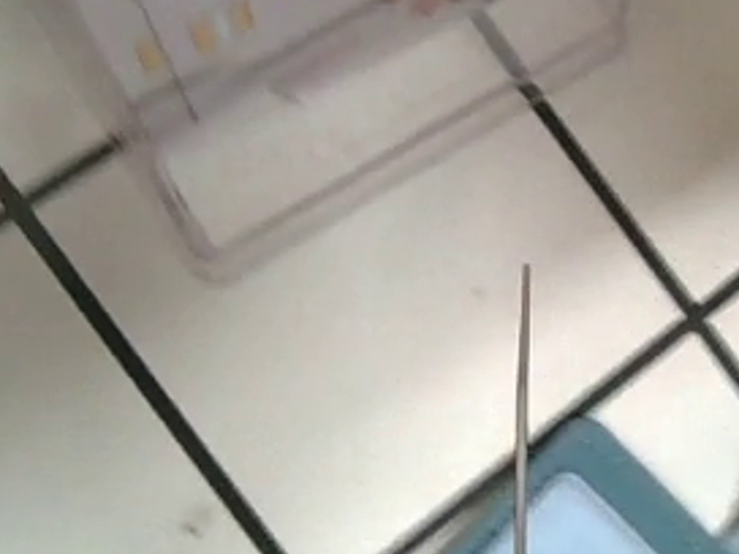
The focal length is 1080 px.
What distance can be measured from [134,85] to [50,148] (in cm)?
3.4

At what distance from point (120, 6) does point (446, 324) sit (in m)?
0.09

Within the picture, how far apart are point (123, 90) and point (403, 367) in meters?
0.08

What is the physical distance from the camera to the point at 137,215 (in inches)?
8.68

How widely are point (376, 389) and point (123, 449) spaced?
0.165 feet

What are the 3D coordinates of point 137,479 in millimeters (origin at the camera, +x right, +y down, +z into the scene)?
(-44, 39, 215)

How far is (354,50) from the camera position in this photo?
222 mm

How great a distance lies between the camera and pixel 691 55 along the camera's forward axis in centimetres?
23.4

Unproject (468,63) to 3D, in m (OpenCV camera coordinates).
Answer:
(0.022, -0.046, 0.229)

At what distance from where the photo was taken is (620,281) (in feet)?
0.75

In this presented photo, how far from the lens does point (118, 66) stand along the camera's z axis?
0.619 ft

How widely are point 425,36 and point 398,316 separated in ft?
0.20

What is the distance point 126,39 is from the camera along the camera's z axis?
7.25 inches

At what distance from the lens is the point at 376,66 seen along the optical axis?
0.23 meters

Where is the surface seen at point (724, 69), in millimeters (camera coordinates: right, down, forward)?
(80, -47, 234)

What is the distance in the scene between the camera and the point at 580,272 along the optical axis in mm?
227

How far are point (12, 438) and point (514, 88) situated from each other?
0.404 ft

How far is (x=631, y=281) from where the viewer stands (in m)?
0.23
